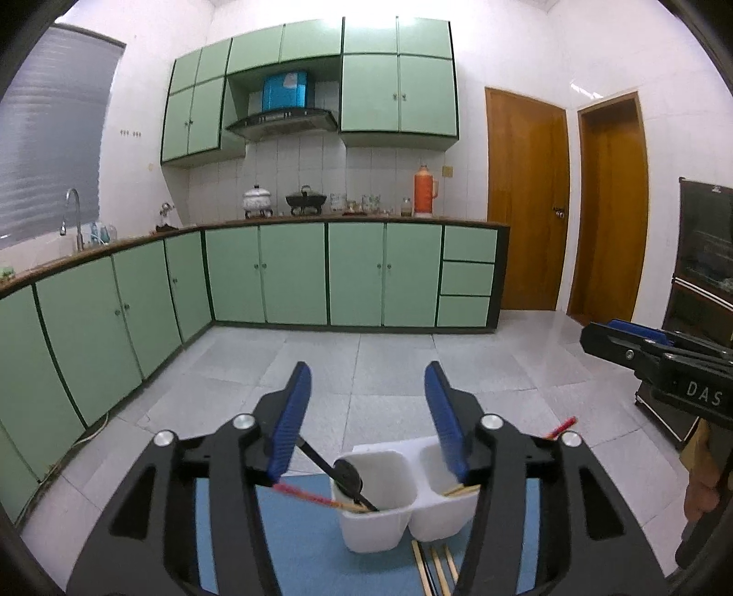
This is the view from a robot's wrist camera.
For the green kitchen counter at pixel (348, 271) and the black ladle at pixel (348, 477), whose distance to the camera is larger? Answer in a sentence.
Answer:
When the green kitchen counter at pixel (348, 271) and the black ladle at pixel (348, 477) are compared by camera distance, the farther is the green kitchen counter.
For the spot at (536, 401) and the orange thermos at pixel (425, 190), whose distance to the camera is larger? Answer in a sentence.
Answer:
When the spot at (536, 401) and the orange thermos at pixel (425, 190) are compared by camera distance, the farther is the orange thermos at pixel (425, 190).
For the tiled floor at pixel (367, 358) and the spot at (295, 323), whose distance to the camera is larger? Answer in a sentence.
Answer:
When the tiled floor at pixel (367, 358) and the spot at (295, 323) are compared by camera distance, the farther is the spot at (295, 323).
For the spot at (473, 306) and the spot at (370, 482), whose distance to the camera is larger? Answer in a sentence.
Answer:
When the spot at (473, 306) and the spot at (370, 482) are compared by camera distance, the farther is the spot at (473, 306).
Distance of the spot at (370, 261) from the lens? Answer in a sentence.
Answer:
The camera's distance to the spot at (370, 261) comes out to 175 centimeters.
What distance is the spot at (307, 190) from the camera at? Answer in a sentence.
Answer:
From the lens, the spot at (307, 190) is about 183 centimeters away.
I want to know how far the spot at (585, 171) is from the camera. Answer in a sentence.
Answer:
The range from the camera to the spot at (585, 171) is 184 centimeters.
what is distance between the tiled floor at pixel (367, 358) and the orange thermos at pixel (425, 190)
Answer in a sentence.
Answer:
Going straight from the tiled floor at pixel (367, 358) to the orange thermos at pixel (425, 190) covers 109 centimeters.
